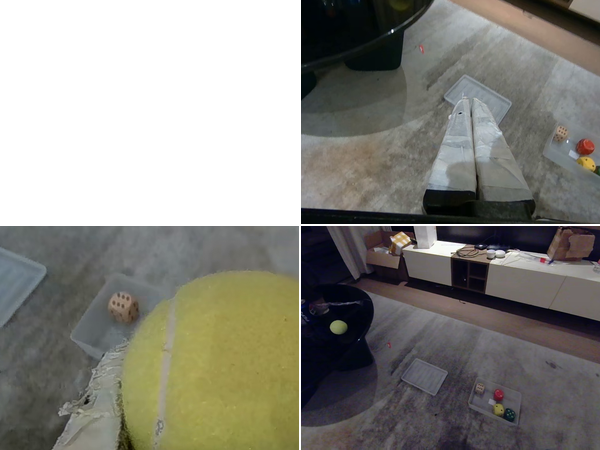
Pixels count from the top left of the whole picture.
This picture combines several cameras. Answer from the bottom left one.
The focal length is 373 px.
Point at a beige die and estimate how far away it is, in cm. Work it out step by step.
Position in the image: (123, 307)
Opposite edges: (108, 307), (138, 307)
Size in pixels = 138 − 108 = 30 px
Real size ≈ 6.3 cm
Depth = focal length × real size ÷ size in pixels = 373 × 6.3 ÷ 30 = 78.3 cm
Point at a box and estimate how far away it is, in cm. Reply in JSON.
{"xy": [91, 332], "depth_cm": 81.6}
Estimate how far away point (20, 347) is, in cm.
81.1
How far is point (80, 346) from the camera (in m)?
0.76
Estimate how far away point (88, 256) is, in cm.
90.6
